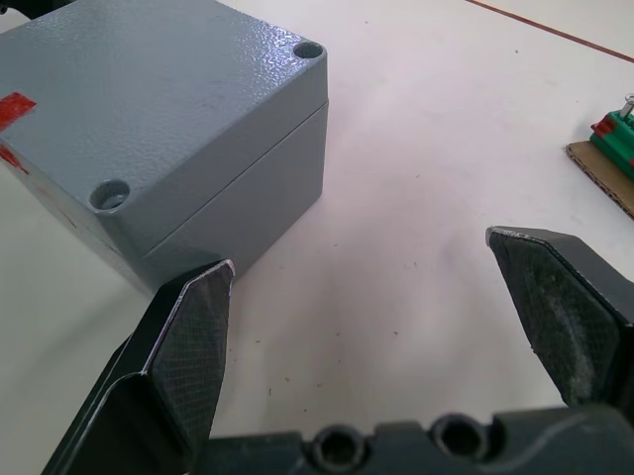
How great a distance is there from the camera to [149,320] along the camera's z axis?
7.1cm

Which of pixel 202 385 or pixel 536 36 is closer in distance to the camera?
pixel 202 385

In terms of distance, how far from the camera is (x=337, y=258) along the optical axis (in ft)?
0.41

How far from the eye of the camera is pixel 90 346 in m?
0.10

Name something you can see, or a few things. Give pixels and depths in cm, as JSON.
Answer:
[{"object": "lid", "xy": [167, 100], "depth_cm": 8.1}]

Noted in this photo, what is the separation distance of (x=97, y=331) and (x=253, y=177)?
61 mm

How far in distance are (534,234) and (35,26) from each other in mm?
132

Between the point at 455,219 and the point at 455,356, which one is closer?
the point at 455,356

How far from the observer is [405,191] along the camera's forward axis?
141mm

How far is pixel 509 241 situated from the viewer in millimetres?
92

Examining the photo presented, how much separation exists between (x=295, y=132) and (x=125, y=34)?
1.92 inches

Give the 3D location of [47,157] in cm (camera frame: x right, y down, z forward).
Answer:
(-5.1, -1.5, 7.1)

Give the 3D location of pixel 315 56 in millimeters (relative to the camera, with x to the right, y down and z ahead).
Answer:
(-1, -45, 95)

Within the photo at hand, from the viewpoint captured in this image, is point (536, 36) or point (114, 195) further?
point (536, 36)

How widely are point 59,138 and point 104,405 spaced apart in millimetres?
51

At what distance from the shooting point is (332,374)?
0.343 ft

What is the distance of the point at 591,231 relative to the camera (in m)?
0.14

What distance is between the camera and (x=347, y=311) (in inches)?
4.51
